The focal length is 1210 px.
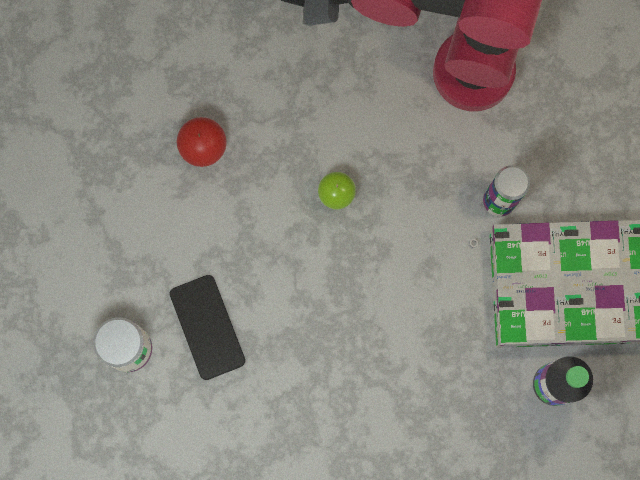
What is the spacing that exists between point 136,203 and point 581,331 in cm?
72.5

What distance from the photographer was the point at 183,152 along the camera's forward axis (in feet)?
6.211

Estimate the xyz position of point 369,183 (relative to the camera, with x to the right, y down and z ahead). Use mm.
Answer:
(79, -91, 1942)

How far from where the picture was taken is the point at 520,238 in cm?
187.3

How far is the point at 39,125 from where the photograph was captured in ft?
6.419

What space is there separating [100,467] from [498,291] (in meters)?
0.669

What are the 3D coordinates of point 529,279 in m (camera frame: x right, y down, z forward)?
(0.322, 0.061, 1.861)

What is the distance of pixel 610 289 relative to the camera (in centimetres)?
185.9

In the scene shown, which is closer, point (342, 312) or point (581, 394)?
point (581, 394)

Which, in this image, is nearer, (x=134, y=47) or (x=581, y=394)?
(x=581, y=394)

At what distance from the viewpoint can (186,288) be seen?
1902mm

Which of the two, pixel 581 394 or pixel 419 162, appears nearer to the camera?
pixel 581 394

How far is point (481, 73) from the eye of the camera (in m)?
1.805

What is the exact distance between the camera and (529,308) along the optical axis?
1.853 meters

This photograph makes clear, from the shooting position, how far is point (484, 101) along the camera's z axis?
193.1 centimetres

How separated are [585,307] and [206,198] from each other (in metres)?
0.618

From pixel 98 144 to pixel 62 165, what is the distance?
0.067 m
